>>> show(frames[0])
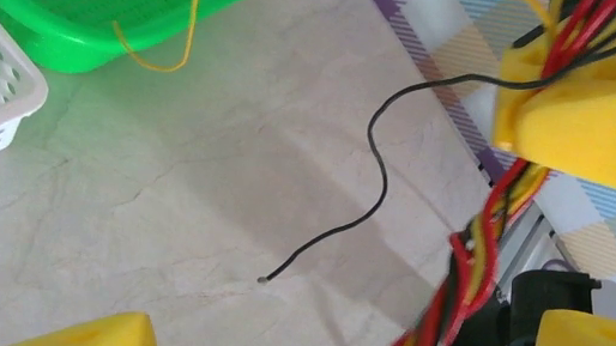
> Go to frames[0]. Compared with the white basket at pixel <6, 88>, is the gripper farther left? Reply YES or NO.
NO.
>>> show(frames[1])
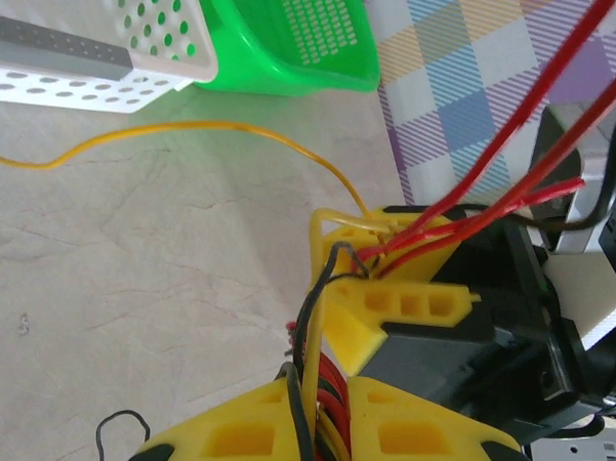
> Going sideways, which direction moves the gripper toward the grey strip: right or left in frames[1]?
Left.
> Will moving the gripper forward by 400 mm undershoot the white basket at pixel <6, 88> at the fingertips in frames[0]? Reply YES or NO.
NO.
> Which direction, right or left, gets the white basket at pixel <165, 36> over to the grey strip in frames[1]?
Left.
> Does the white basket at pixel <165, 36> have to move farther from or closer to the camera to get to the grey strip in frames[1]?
Closer.
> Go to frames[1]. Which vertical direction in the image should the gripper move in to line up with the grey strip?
Up.
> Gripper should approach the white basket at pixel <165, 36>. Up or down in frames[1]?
Up.
